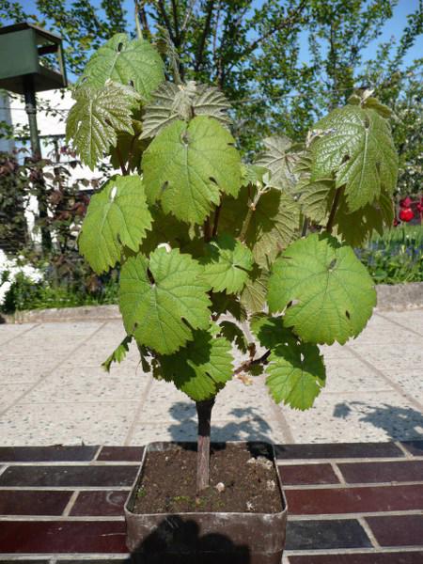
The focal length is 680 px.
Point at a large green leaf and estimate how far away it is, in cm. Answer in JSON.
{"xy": [321, 289], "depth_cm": 95.2}
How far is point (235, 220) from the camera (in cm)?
107.3
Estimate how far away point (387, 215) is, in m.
0.995
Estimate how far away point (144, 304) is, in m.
0.942
